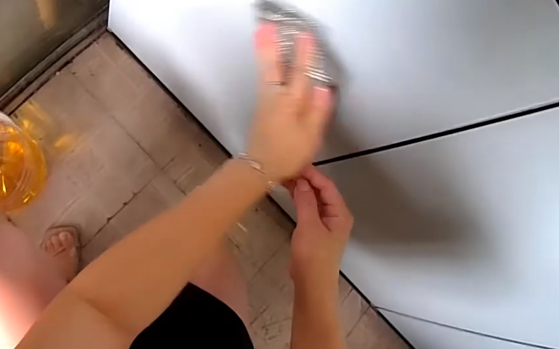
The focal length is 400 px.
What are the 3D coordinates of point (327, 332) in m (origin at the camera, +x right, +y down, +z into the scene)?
(0.051, 0.156, 0.378)

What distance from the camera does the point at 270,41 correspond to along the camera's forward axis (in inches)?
14.87

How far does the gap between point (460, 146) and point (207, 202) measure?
0.820 ft

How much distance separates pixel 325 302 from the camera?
37.7cm

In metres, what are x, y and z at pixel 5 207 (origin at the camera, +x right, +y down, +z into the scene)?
(-0.517, 0.069, 0.640)

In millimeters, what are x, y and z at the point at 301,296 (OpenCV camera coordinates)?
(24, 119, 383)

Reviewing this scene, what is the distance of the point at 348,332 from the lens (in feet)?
3.064

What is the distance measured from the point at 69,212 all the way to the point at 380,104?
2.040ft

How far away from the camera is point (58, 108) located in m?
0.725

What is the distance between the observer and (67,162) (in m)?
0.725

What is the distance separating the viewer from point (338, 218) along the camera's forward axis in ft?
1.248

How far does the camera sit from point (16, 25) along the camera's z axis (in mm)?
698

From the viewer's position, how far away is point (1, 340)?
11.14 inches

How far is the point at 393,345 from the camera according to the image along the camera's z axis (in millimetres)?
1023
